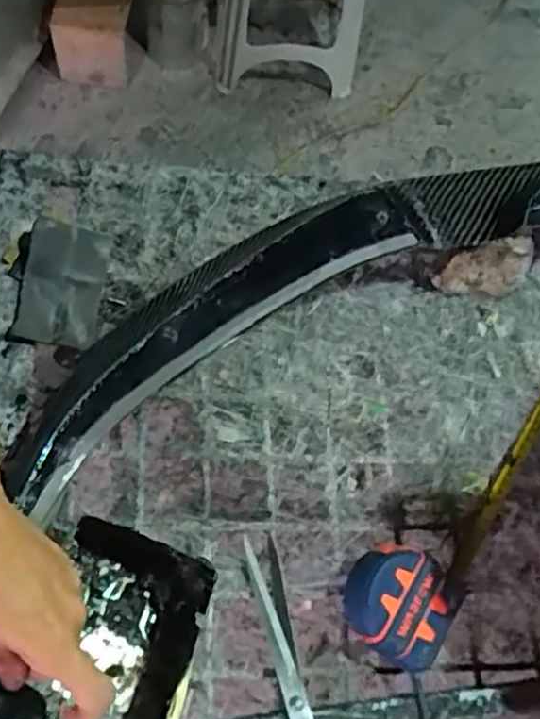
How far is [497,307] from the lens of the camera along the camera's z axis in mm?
673

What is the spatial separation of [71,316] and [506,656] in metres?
0.464

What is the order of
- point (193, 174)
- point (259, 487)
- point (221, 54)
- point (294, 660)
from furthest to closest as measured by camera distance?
point (221, 54)
point (193, 174)
point (259, 487)
point (294, 660)

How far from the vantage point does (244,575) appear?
1.774 ft

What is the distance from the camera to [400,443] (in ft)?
2.023

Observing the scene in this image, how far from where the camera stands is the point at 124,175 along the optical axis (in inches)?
25.12

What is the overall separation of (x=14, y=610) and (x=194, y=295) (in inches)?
10.67

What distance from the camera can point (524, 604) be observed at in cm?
57.9

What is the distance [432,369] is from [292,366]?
13.8cm

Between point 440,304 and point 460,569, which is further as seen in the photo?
point 440,304

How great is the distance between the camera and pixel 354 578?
53.0 cm

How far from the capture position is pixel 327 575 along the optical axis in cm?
55.8

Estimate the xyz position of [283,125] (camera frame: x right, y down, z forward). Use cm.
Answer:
(3.5, -62.3, 174.3)

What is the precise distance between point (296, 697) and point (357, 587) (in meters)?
0.090

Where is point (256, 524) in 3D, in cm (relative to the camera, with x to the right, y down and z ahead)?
(-1.2, 13.6, 55.8)

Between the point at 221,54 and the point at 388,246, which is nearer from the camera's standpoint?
the point at 388,246

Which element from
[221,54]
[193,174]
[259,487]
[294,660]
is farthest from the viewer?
[221,54]

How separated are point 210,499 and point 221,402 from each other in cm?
8.5

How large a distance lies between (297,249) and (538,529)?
1.059 feet

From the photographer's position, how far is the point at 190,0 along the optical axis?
1487 millimetres

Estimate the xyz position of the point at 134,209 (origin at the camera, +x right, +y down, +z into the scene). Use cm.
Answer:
(-13.2, -14.5, 62.6)

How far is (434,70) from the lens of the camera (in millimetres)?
2012
